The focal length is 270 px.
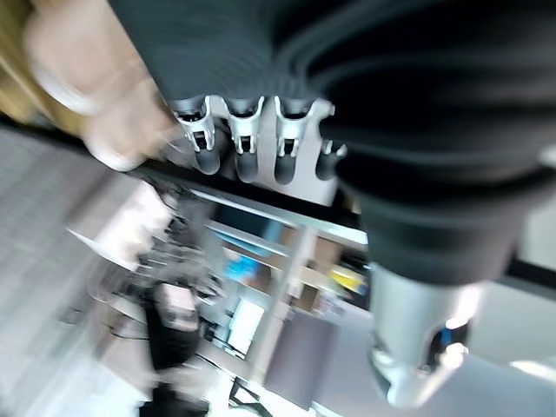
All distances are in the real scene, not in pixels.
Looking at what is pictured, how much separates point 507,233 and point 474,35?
0.260ft

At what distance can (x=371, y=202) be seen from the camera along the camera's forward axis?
11.4cm

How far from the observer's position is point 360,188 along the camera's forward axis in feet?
0.370

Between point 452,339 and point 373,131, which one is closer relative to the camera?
point 373,131

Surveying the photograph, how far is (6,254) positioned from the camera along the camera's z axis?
26.98 inches

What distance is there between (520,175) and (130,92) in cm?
43.4

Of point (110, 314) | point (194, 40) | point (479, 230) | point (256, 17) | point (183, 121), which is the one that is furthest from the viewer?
point (110, 314)

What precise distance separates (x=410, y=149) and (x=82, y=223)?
0.970 meters

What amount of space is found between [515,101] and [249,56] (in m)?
0.077

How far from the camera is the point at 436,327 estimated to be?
16.9cm

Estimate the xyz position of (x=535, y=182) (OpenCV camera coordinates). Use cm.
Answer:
(9.0, -1.5, 9.5)

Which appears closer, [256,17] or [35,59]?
[256,17]

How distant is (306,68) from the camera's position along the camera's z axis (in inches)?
2.80

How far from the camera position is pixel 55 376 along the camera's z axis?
906 mm

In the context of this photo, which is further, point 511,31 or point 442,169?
point 442,169

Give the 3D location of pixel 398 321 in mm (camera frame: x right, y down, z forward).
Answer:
(74, 62, 175)

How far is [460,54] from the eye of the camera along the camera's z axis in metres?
0.071

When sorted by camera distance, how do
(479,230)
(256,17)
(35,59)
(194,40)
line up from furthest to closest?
(35,59) > (479,230) > (194,40) > (256,17)

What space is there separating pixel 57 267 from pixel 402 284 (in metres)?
1.013

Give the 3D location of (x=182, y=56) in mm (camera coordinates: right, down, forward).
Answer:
(-33, -56, 89)

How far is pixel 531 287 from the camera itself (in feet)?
0.924

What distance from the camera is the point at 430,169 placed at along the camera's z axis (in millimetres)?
96

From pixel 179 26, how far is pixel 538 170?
13.1 centimetres
